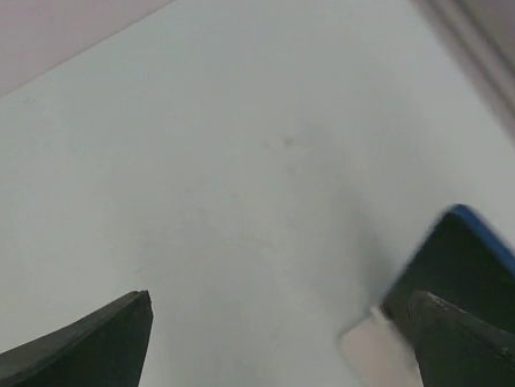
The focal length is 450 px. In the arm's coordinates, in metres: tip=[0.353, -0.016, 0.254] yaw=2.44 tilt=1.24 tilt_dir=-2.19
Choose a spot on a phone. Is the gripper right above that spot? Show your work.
Phone: at (463, 264)
Where the gripper would land: (353, 367)
Error right in the picture ≈ 0.072 m
Error up in the picture ≈ 0.035 m
Picture right, in the arm's axes = (cos(yaw), sin(yaw)) = (cos(2.44), sin(2.44)) = (-0.764, 0.645)
Picture up, in the arm's axes = (-sin(yaw), cos(yaw)) = (-0.645, -0.764)
Move = error right × picture right + error up × picture up = 0.072 × (-0.764, 0.645) + 0.035 × (-0.645, -0.764) = (-0.078, 0.020) m
Goal = tip + move = (0.353, -0.016) + (-0.078, 0.020) = (0.275, 0.004) m
Length of the move = √((-0.078)² + 0.020²) = 0.081 m
Lined up (within 0.02 m)? 0.081 ≥ 0.02, so no
